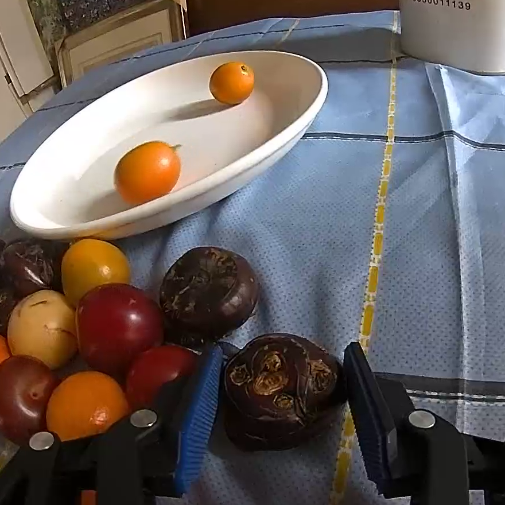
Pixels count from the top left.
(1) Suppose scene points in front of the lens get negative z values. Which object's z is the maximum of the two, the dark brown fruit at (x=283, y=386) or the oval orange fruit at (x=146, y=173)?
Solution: the dark brown fruit
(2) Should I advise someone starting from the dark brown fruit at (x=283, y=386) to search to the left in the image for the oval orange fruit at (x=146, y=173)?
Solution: yes
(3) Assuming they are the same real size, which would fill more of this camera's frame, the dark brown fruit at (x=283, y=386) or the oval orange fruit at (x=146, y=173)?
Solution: the dark brown fruit
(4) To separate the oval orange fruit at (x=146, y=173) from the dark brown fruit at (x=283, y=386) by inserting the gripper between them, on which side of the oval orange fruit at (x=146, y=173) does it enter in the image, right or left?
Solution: right
